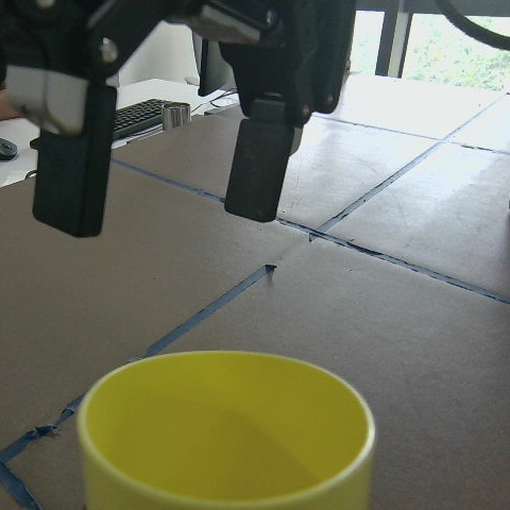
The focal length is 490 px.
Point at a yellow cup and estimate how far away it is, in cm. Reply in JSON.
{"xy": [208, 429], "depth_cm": 15.5}
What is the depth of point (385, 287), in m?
0.465
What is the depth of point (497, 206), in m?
0.599
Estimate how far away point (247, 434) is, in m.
0.154
